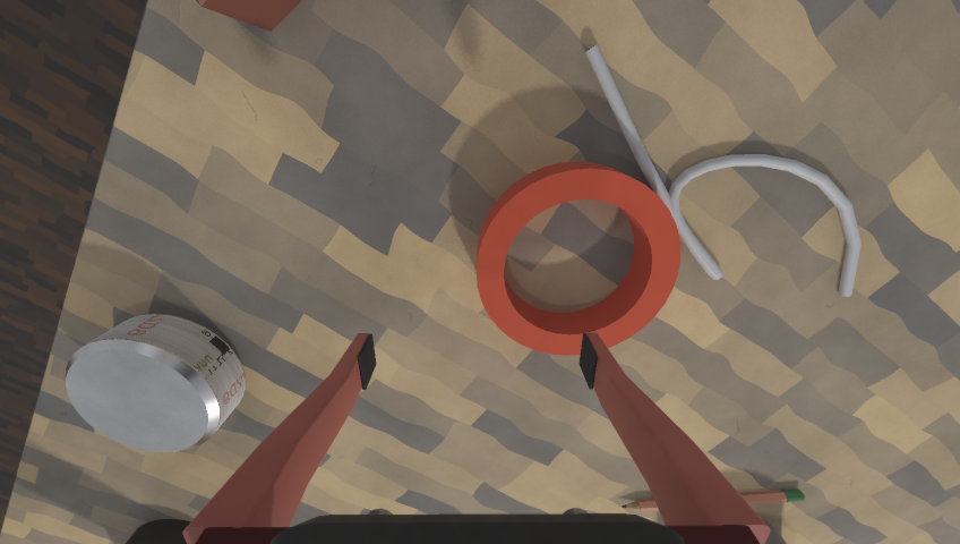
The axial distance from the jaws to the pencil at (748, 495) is 7.4 centimeters.
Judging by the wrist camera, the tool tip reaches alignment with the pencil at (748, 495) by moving down.
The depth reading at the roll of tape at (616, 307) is 20.9 centimeters.
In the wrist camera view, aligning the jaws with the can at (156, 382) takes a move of 18.0 centimeters left and 5.3 centimeters down.
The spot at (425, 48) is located 13.8 centimeters from the end effector's fingertips.
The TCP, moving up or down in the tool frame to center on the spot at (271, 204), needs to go 4.0 centimeters up.
